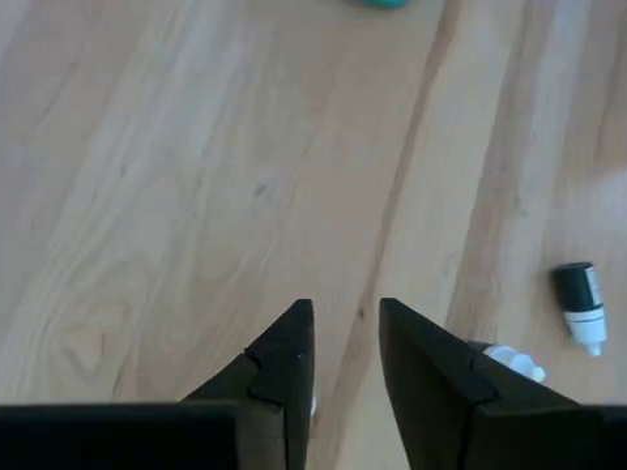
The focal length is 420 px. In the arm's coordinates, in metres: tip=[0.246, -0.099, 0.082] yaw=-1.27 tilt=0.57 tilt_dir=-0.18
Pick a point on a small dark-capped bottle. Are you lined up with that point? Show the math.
Small dark-capped bottle: at (578, 303)
Going straight down, the gripper lands at: (271, 308)
Gap right in the image: about 0.161 m
Gap up in the image: about 0.001 m
Image right, in the arm's axes = (cos(yaw), sin(yaw)) = (cos(-1.27), sin(-1.27)) = (0.296, -0.955)
Image up, in the arm's axes = (-sin(yaw), cos(yaw)) = (0.955, 0.296)
Move = gap right * image right + gap up * image up = 0.161 * (0.296, -0.955) + 0.001 * (0.955, 0.296) = (0.049, -0.153) m
Goal = tip + move = (0.246, -0.099) + (0.049, -0.153) = (0.295, -0.252) m
Length of the move = sqrt(0.049^2 + (-0.153)^2) = 0.161 m
Lined up (within 0.02 m)? 0.161 >= 0.02, so no
